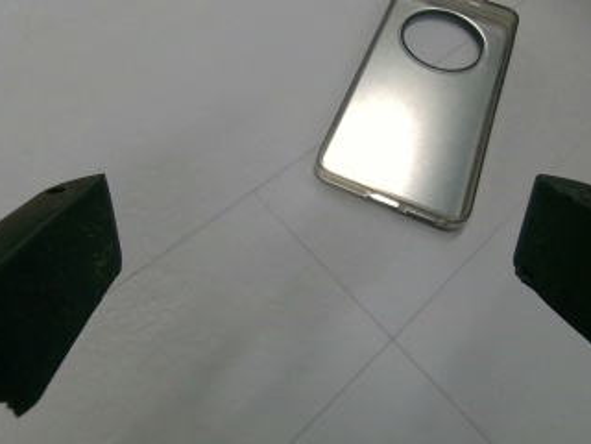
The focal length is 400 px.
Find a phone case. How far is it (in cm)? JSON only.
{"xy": [416, 111], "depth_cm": 22.6}
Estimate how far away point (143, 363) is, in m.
0.158
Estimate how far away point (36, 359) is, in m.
0.064
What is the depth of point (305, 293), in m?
0.177
